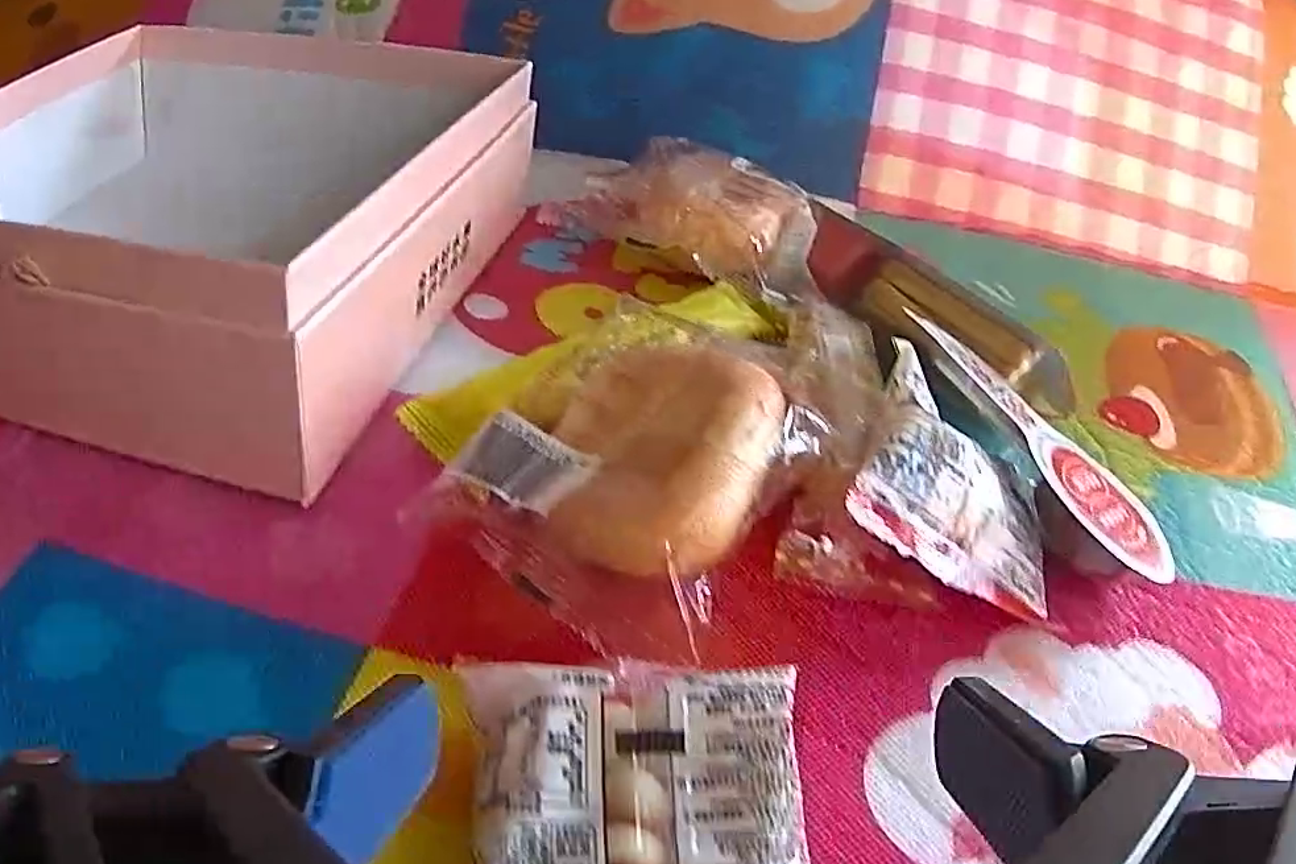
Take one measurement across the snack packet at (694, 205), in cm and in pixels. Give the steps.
Real size ≈ 7.8 cm
Edge pixels: (613, 173), (809, 252)
Apparent size = √((809 - 613)² + (252 - 173)²) = 211 px
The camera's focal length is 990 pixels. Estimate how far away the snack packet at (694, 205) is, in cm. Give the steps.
Depth = focal length · real size / apparent size = 990 · 7.8 / 211 = 36.6 cm
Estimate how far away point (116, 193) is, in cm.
35.6
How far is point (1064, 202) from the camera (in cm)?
42.2
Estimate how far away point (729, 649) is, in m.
0.232
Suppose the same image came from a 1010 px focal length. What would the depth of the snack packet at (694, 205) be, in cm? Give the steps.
Depth = focal length · real size / apparent size = 1010 · 7.8 / 211 = 37.3 cm
